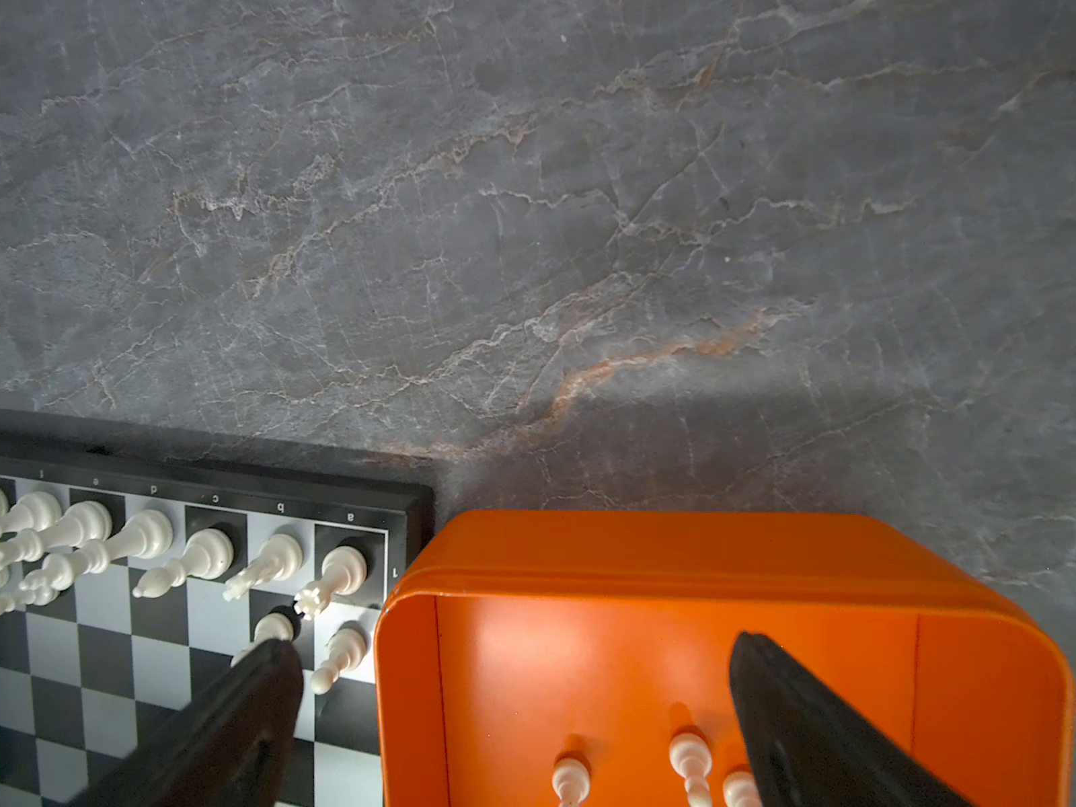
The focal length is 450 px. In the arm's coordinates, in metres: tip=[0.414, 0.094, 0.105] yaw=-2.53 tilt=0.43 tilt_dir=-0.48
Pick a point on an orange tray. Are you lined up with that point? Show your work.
Orange tray: pixel (557, 631)
Where the gripper would land: (537, 568)
Gap right in the image ≈ 0.002 m
Gap up in the image ≈ -0.046 m
Image right, in the arm's axes = (cos(yaw), sin(yaw)) = (cos(-2.53), sin(-2.53)) = (-0.819, -0.574)
Image up, in the arm's axes = (-sin(yaw), cos(yaw)) = (0.574, -0.819)
Move = gap right × image right + gap up × image up = 0.002 × (-0.819, -0.574) + (-0.046) × (0.574, -0.819) = (-0.028, 0.037) m
New position = tip + move = (0.414, 0.094) + (-0.028, 0.037) = (0.386, 0.131) m
Length of the move = √((-0.028)² + 0.037²) = 0.046 m
Lined up (within 0.02 m)? 0.046 ≥ 0.02, so no
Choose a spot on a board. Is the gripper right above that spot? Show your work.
Board: pixel (59, 682)
Where the gripper would land: (537, 568)
Gap right in the image ≈ -0.244 m
Gap up in the image ≈ -0.092 m
Image right, in the arm's axes = (cos(yaw), sin(yaw)) = (cos(-2.53), sin(-2.53)) = (-0.819, -0.574)
Image up, in the arm's axes = (-sin(yaw), cos(yaw)) = (0.574, -0.819)
Move = gap right × image right + gap up × image up = -0.244 × (-0.819, -0.574) + (-0.092) × (0.574, -0.819) = (0.147, 0.215) m
New position = tip + move = (0.414, 0.094) + (0.147, 0.215) = (0.561, 0.309) m
Length of the move = √(0.147² + 0.215²) = 0.260 m
Lined up (within 0.02 m)? 0.260 ≥ 0.02, so no
